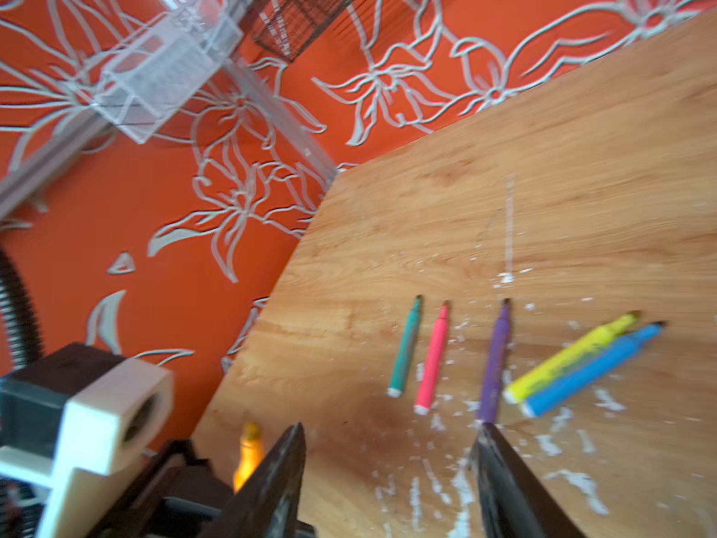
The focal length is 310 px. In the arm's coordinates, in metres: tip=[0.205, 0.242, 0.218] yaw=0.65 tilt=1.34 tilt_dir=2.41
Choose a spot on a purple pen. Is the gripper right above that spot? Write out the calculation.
Purple pen: at (495, 364)
Where the gripper would land: (575, 525)
Offset right in the picture ≈ -0.021 m
Offset up in the picture ≈ 0.113 m
Picture right, in the arm's axes = (cos(yaw), sin(yaw)) = (cos(0.65), sin(0.65)) = (0.796, 0.605)
Picture up, in the arm's axes = (-sin(yaw), cos(yaw)) = (-0.605, 0.796)
Move = offset right × picture right + offset up × picture up = -0.021 × (0.796, 0.605) + 0.113 × (-0.605, 0.796) = (-0.085, 0.077) m
Goal = tip + move = (0.205, 0.242) + (-0.085, 0.077) = (0.120, 0.319) m
Distance to move = √((-0.085)² + 0.077²) = 0.115 m
Lined up (within 0.02 m)? 0.115 ≥ 0.02, so no
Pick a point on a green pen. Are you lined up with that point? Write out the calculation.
Green pen: at (404, 349)
Where the gripper would land: (575, 525)
Offset right in the picture ≈ -0.123 m
Offset up in the picture ≈ 0.165 m
Picture right, in the arm's axes = (cos(yaw), sin(yaw)) = (cos(0.65), sin(0.65)) = (0.796, 0.605)
Picture up, in the arm's axes = (-sin(yaw), cos(yaw)) = (-0.605, 0.796)
Move = offset right × picture right + offset up × picture up = -0.123 × (0.796, 0.605) + 0.165 × (-0.605, 0.796) = (-0.198, 0.057) m
Goal = tip + move = (0.205, 0.242) + (-0.198, 0.057) = (0.007, 0.299) m
Distance to move = √((-0.198)² + 0.057²) = 0.206 m
Lined up (within 0.02 m)? 0.206 ≥ 0.02, so no
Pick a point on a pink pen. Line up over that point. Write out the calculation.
Pink pen: at (431, 362)
Where the gripper would land: (575, 525)
Offset right in the picture ≈ -0.088 m
Offset up in the picture ≈ 0.137 m
Picture right, in the arm's axes = (cos(yaw), sin(yaw)) = (cos(0.65), sin(0.65)) = (0.796, 0.605)
Picture up, in the arm's axes = (-sin(yaw), cos(yaw)) = (-0.605, 0.796)
Move = offset right × picture right + offset up × picture up = -0.088 × (0.796, 0.605) + 0.137 × (-0.605, 0.796) = (-0.153, 0.056) m
Goal = tip + move = (0.205, 0.242) + (-0.153, 0.056) = (0.052, 0.298) m
Distance to move = √((-0.153)² + 0.056²) = 0.163 m
Lined up to begin with (within 0.02 m)? 0.163 ≥ 0.02, so no
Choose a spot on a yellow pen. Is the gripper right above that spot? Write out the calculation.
Yellow pen: at (574, 359)
Where the gripper would land: (575, 525)
Offset right in the picture ≈ 0.042 m
Offset up in the picture ≈ 0.095 m
Picture right, in the arm's axes = (cos(yaw), sin(yaw)) = (cos(0.65), sin(0.65)) = (0.796, 0.605)
Picture up, in the arm's axes = (-sin(yaw), cos(yaw)) = (-0.605, 0.796)
Move = offset right × picture right + offset up × picture up = 0.042 × (0.796, 0.605) + 0.095 × (-0.605, 0.796) = (-0.024, 0.101) m
Goal = tip + move = (0.205, 0.242) + (-0.024, 0.101) = (0.181, 0.343) m
Distance to move = √((-0.024)² + 0.101²) = 0.104 m
Lined up (within 0.02 m)? 0.104 ≥ 0.02, so no
